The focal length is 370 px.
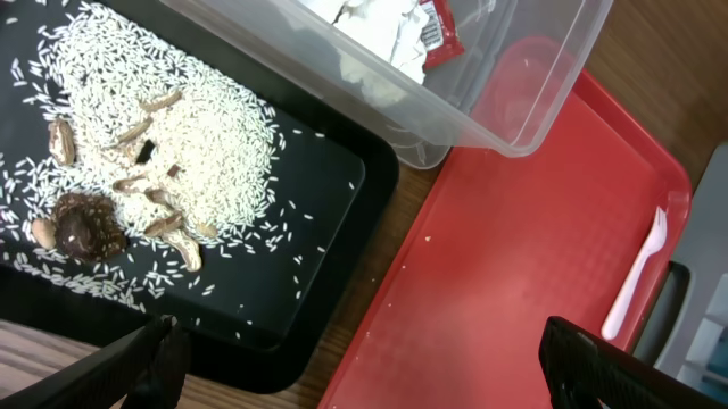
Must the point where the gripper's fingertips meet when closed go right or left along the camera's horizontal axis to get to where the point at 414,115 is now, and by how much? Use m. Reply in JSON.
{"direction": "right", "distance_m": 0.032}

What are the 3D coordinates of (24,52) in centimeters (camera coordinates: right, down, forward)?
(-19.6, -8.8, 21.1)

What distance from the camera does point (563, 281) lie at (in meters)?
0.370

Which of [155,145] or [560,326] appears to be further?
[155,145]

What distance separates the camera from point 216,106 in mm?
246

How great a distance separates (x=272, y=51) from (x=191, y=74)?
0.055 metres

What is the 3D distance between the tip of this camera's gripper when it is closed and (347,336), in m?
0.216

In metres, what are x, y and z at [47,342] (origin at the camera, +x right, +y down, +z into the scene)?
(-0.199, 0.086, 0.229)

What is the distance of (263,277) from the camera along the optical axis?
0.885ft

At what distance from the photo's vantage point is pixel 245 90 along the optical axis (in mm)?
252

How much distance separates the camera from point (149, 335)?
80mm

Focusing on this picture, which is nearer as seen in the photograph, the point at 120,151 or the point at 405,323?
the point at 120,151

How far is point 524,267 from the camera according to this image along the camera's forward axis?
35.1cm

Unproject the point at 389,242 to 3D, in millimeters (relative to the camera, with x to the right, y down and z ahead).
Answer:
(20, 30, 304)

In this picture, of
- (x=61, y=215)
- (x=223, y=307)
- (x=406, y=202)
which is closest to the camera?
(x=61, y=215)

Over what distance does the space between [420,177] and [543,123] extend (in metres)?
0.112

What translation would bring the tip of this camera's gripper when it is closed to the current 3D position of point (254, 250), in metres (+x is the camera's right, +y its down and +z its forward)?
(-0.079, -0.002, 0.170)

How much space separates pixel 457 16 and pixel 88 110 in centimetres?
27.4

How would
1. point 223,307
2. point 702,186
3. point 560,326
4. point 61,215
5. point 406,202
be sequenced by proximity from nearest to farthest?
point 560,326, point 61,215, point 223,307, point 406,202, point 702,186

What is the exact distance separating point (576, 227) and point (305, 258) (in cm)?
27.3

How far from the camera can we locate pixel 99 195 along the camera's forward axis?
0.744ft

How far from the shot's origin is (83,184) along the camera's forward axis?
224mm

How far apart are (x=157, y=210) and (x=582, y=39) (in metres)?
0.286

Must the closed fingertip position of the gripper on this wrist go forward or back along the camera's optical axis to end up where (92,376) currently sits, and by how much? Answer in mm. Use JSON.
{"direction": "back", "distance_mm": 31}

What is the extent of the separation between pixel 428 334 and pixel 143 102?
0.278 metres

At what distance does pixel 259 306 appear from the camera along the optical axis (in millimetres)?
271
